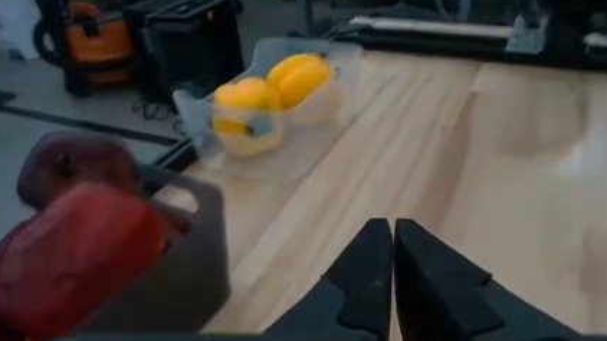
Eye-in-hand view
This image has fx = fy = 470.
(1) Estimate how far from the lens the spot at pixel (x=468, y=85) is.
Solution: 62.8 cm.
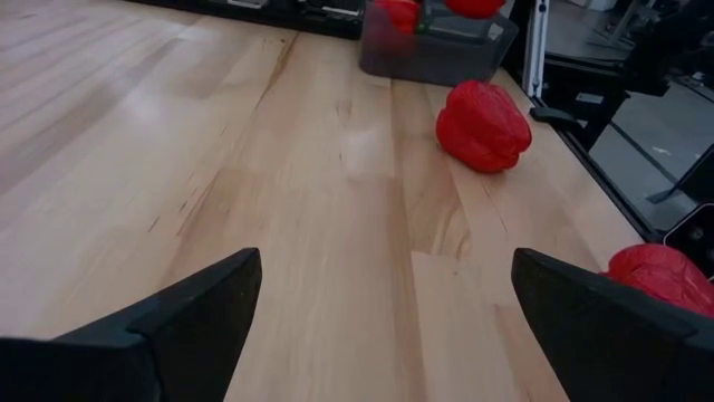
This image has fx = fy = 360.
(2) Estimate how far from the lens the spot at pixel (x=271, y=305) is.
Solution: 19.2 cm.
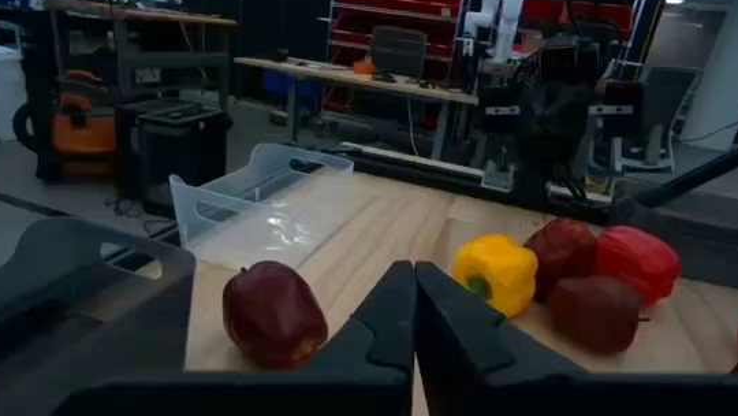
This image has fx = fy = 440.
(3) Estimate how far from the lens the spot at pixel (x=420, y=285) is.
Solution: 9.0 cm.
